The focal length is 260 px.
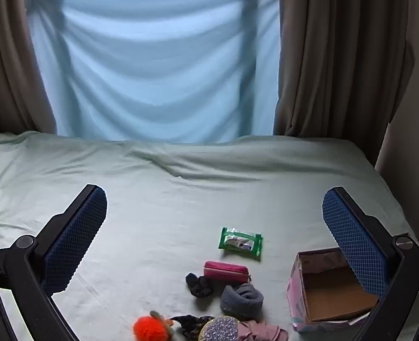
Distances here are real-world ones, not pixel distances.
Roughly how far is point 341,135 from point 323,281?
2.385 ft

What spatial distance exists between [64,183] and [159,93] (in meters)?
0.588

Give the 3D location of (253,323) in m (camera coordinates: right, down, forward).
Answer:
(0.084, 0.320, 0.458)

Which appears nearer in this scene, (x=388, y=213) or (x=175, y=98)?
(x=388, y=213)

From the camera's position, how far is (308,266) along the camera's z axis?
1.758ft

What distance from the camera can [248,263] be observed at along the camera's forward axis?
2.008 feet

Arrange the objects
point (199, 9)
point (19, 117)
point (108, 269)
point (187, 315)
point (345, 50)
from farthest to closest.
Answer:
point (19, 117) > point (199, 9) > point (345, 50) > point (108, 269) > point (187, 315)

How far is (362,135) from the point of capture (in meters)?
1.014

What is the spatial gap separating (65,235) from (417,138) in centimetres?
106.9

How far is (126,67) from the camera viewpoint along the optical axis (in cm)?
104.7

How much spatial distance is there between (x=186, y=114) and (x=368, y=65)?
84.5cm

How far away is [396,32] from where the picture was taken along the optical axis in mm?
703

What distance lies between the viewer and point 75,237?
0.089m

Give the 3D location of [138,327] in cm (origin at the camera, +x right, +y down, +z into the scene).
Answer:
(-14.0, 32.1, 43.2)

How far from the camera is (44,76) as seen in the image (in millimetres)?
1058

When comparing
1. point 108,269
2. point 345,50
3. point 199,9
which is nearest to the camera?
point 108,269

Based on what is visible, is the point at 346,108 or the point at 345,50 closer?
the point at 345,50

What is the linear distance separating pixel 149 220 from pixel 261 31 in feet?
2.795

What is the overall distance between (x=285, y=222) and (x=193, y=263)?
282 mm

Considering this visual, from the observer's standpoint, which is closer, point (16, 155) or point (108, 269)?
point (108, 269)

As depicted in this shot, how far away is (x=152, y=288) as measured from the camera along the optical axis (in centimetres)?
55.7

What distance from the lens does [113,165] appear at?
909 millimetres

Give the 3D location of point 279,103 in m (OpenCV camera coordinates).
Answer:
(0.276, -0.256, 0.952)
